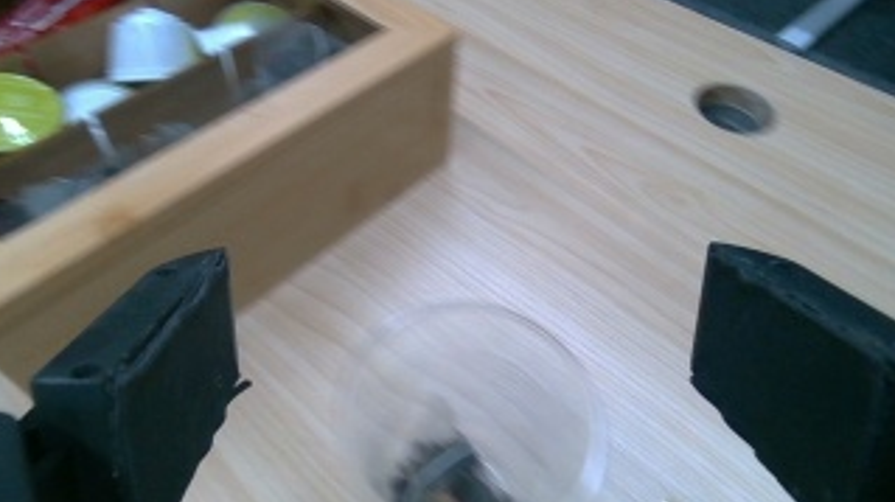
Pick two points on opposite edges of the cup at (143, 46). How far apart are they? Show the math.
Actual size ~ 4.2 cm
Edge pixels: (108, 46), (194, 46)
Size in pixels = 194 - 108 = 86 px
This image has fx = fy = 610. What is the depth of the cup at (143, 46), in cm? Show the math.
Depth = focal length * actual size / size in pixels = 610 * 4.2 / 86 = 29.8 cm
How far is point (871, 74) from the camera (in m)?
1.441
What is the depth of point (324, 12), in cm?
32.3
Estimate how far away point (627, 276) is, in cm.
30.5
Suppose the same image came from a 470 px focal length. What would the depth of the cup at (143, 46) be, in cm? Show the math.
Depth = focal length * actual size / size in pixels = 470 * 4.2 / 86 = 23.0 cm
